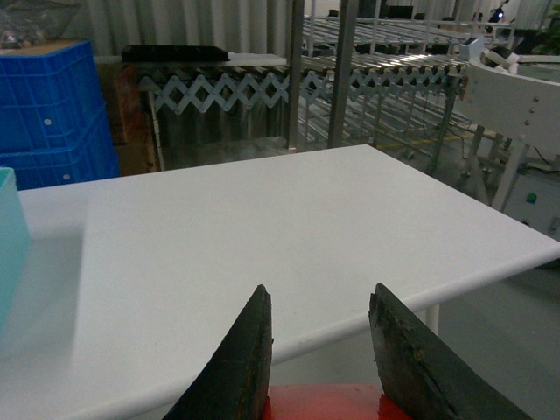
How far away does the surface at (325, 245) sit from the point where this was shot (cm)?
50.8 cm
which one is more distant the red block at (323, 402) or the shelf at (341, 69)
The shelf
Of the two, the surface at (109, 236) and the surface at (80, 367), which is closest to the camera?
The surface at (80, 367)
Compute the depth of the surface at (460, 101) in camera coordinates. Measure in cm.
183.3 cm
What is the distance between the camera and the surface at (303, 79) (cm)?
179.5 cm
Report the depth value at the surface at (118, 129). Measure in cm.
110.2 cm
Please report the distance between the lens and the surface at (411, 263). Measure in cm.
47.9 cm
